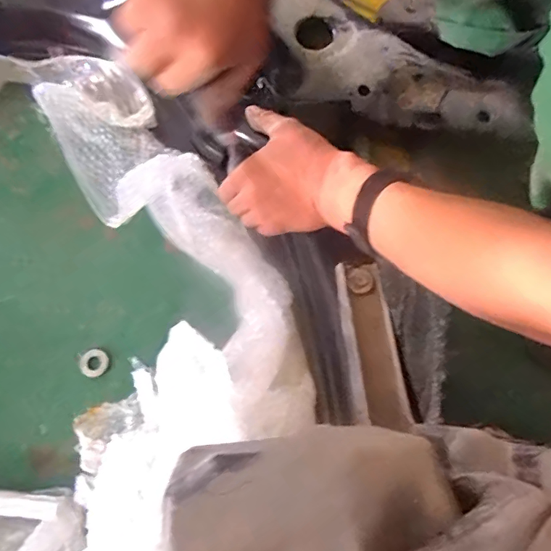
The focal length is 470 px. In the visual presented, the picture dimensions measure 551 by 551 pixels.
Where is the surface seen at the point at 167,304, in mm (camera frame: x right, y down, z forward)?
(-117, 31, 508)

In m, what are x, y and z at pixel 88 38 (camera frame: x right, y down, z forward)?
(-0.222, -0.282, 0.557)

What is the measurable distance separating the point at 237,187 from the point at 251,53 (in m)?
0.17

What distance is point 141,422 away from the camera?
41.1 cm

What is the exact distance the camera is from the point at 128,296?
518mm

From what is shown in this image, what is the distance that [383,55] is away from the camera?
0.53 m

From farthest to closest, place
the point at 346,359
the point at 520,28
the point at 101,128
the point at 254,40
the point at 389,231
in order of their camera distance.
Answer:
the point at 101,128, the point at 520,28, the point at 346,359, the point at 389,231, the point at 254,40

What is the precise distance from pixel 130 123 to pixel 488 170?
0.41m

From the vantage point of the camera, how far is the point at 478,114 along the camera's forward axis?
20.54 inches

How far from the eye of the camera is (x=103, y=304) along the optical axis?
516mm

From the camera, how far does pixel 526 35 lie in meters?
0.50

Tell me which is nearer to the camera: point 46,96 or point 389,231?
point 389,231

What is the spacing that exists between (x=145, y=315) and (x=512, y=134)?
1.476 feet

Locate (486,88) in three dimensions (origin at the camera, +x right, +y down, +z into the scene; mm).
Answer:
(235, -208, 522)

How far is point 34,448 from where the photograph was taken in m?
0.47

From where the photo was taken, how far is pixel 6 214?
21.80 inches

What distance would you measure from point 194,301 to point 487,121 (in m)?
0.38

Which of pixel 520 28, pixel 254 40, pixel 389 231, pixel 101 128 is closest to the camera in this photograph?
pixel 254 40

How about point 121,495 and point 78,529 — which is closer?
point 121,495

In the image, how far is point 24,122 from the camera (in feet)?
1.93

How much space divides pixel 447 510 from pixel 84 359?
15.68 inches

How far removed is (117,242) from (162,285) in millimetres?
76

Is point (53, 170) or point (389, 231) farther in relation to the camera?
point (53, 170)
